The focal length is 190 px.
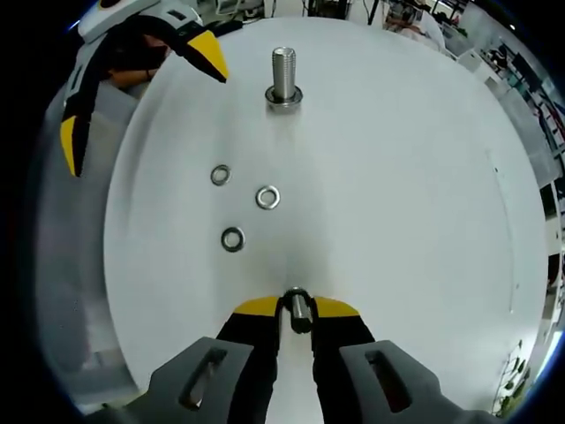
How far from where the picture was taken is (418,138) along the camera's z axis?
0.164 metres

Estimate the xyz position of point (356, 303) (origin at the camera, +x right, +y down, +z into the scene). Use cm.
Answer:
(5.1, 6.6, 12.5)

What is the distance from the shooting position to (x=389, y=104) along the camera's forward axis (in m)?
0.175

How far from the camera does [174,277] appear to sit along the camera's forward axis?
129 mm

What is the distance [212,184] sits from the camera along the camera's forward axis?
0.149m

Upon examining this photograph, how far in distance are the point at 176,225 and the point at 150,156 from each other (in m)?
0.096

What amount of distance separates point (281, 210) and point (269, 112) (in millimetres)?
104

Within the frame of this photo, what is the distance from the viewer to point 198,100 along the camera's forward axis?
6.98 inches

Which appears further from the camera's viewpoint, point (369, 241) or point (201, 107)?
point (201, 107)

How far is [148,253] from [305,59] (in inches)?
12.01

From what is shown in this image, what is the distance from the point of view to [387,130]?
0.164 m

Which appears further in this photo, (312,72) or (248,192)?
(312,72)

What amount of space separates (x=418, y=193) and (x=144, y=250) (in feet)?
0.863

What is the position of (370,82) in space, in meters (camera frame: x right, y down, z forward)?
(0.108, -0.178, 0.185)

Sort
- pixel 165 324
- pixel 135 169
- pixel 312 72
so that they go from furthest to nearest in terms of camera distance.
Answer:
1. pixel 312 72
2. pixel 135 169
3. pixel 165 324

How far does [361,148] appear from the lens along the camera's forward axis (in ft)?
0.515

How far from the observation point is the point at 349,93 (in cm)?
17.7
